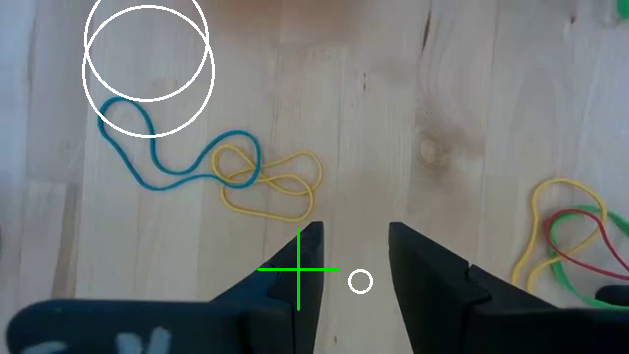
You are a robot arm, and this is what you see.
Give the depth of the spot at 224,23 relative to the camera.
The camera is 0.220 metres from the spot at 224,23.
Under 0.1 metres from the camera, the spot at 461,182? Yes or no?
no
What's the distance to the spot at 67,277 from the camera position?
The camera is 0.234 metres from the spot at 67,277.
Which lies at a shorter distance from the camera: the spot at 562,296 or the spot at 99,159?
The spot at 562,296 sits closer.
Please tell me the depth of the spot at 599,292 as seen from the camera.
Roughly 0.192 metres.
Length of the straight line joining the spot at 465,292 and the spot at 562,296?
That's roughly 0.190 metres.
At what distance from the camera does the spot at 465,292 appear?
I'd estimate 0.061 metres.
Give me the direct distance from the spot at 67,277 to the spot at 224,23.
I get 0.219 metres.
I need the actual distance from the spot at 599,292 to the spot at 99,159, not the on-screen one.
Around 0.343 metres.
